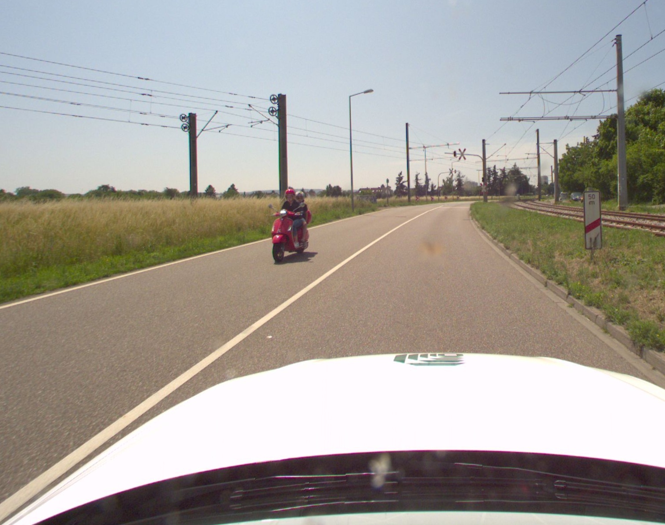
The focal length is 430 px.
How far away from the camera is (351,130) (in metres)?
29.6

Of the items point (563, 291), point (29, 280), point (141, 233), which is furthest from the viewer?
point (141, 233)

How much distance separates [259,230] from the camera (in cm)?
1663

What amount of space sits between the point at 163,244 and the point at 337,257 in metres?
5.74

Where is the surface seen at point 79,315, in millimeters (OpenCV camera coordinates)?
(-3110, 585, 6430)

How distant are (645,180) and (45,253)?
134 ft

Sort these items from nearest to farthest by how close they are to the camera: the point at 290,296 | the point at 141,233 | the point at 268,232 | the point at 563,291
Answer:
1. the point at 563,291
2. the point at 290,296
3. the point at 141,233
4. the point at 268,232

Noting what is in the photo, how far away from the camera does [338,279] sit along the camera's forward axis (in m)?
7.79

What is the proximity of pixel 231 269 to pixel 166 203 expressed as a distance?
10691 millimetres

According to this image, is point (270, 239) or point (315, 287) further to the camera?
point (270, 239)

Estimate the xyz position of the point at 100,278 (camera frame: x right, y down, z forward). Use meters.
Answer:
(-4.13, 0.19, 9.13)

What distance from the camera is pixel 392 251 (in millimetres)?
10991

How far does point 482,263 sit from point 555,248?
1553 mm

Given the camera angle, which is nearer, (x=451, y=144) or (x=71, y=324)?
(x=71, y=324)

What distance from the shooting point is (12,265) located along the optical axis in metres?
9.58

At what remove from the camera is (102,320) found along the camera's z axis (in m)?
6.11

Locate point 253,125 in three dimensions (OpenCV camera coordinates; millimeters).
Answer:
(-4768, -8527, 27349)

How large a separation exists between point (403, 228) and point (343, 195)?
1098 inches

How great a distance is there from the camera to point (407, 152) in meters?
54.1

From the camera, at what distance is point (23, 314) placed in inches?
266

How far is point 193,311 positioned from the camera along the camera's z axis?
6.30 metres

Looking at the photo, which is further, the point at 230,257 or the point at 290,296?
the point at 230,257

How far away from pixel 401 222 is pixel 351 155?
33.6 feet
